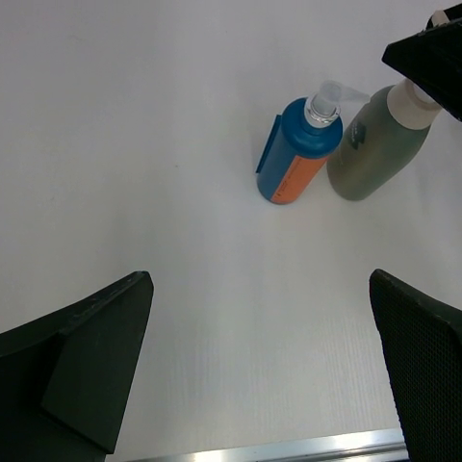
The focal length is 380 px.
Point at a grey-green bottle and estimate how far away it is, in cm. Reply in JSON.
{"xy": [386, 135], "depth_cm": 34.2}
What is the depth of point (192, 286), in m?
0.40
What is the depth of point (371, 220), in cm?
45.3
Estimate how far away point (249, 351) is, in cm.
39.1
